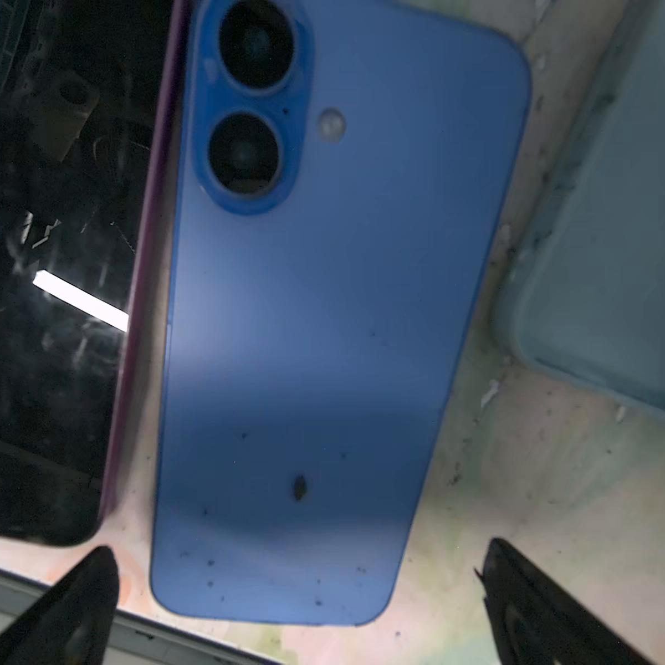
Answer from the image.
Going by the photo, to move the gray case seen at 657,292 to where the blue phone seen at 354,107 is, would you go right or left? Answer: left
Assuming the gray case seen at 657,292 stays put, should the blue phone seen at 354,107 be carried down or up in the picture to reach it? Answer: down
